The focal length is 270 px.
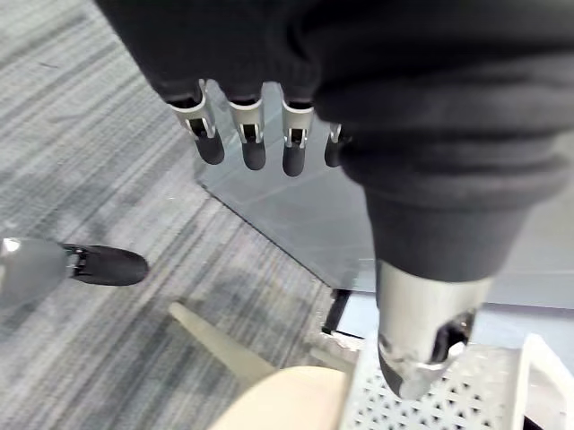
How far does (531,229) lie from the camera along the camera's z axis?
297mm

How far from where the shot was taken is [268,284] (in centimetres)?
70.1

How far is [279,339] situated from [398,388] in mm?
618

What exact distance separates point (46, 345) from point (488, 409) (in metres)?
0.623

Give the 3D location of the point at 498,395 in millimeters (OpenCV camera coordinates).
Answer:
(134, 112, 176)

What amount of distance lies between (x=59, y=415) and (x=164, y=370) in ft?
0.558

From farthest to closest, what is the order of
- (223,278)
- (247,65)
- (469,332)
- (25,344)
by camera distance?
(223,278)
(25,344)
(469,332)
(247,65)

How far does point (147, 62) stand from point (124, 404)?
2.113ft

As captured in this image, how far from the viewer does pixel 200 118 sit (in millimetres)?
130

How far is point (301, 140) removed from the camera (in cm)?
16.6

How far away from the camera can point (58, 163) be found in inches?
19.81

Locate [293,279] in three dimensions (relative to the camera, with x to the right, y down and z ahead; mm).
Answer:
(0, 154, 741)

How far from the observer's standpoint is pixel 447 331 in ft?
0.292

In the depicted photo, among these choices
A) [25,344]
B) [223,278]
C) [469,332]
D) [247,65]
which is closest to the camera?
[247,65]

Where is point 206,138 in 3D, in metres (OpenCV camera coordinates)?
(-0.048, -0.047, 0.149)

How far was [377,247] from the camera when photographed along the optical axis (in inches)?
3.18

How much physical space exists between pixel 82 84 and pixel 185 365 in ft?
2.013

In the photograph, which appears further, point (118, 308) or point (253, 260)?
point (253, 260)

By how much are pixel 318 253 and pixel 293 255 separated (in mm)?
96

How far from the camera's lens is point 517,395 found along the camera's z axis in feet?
0.555

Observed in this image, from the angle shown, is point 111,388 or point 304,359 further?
point 304,359

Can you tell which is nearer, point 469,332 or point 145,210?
point 469,332

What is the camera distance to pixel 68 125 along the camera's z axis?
20.52 inches
